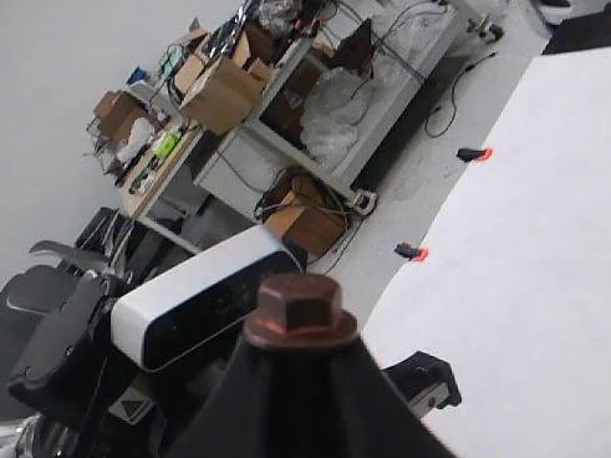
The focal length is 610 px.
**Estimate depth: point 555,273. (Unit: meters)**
In this image, the depth of point 555,273 is roughly 0.60m.

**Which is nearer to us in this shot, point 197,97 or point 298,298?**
Of point 197,97 and point 298,298, the shallower in depth is point 298,298.

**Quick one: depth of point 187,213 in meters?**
The camera is separated from point 187,213 by 3.81m.

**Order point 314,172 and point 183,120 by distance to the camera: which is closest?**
Point 314,172 and point 183,120 differ in depth, and the closer of them is point 314,172.

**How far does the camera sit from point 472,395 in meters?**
The picture puts point 472,395 at a depth of 0.60m.

